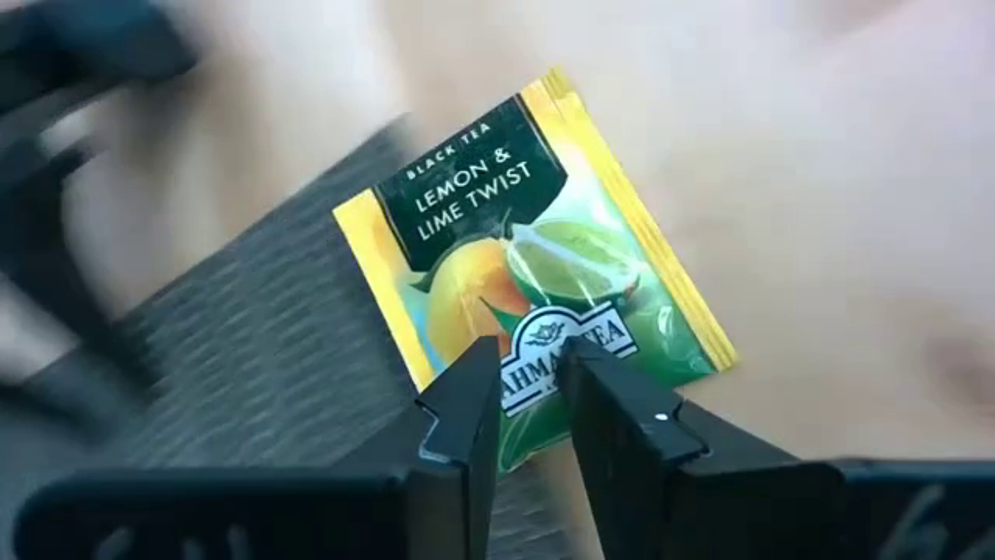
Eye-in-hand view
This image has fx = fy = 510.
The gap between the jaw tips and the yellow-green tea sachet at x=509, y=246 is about 1 inch.
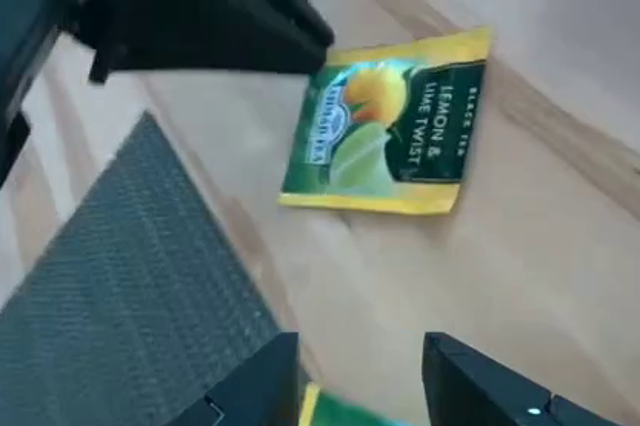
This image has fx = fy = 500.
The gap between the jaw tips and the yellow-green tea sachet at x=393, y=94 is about 5 inches.
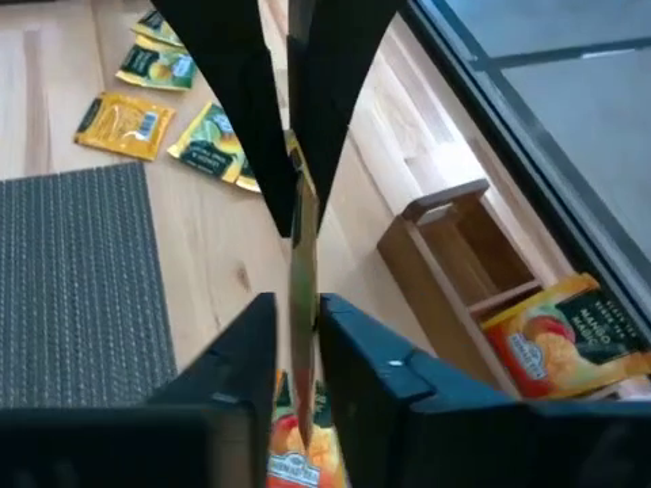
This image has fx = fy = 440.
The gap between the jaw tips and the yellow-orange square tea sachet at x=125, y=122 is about 13 inches.
